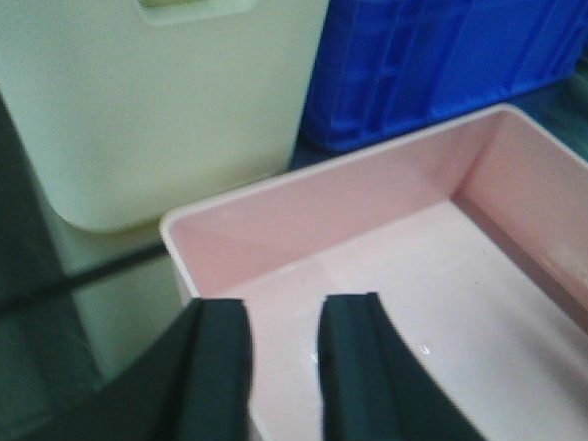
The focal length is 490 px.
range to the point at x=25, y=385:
0.336m
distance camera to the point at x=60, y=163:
0.341m
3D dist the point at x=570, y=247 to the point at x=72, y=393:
0.393m
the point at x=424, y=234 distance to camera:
0.460m
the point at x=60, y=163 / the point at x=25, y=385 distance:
0.152m
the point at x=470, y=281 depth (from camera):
0.427m
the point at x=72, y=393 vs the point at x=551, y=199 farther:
the point at x=551, y=199
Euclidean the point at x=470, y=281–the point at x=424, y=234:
0.059m
